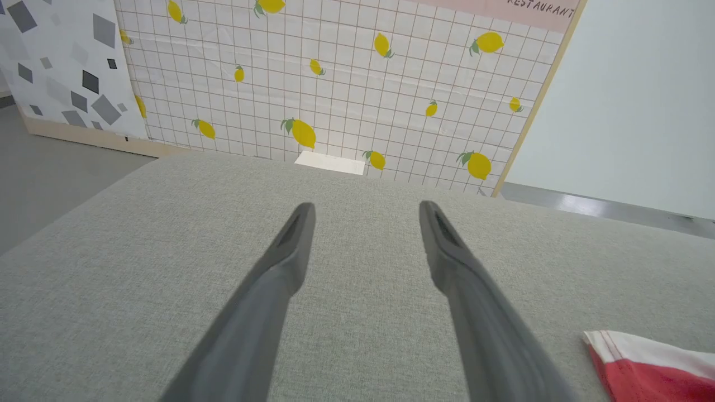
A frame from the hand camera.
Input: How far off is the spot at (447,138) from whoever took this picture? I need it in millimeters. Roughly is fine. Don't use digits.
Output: eight hundred forty-six millimetres
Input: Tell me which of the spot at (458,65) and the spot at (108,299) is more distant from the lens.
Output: the spot at (458,65)
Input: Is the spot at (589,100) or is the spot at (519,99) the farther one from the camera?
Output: the spot at (589,100)
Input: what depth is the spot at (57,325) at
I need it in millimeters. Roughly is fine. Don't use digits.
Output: one hundred seventy-four millimetres
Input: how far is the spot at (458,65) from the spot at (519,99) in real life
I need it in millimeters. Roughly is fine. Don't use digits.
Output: two hundred four millimetres
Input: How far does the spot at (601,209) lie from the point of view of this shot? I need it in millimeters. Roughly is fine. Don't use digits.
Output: one thousand one hundred fifteen millimetres
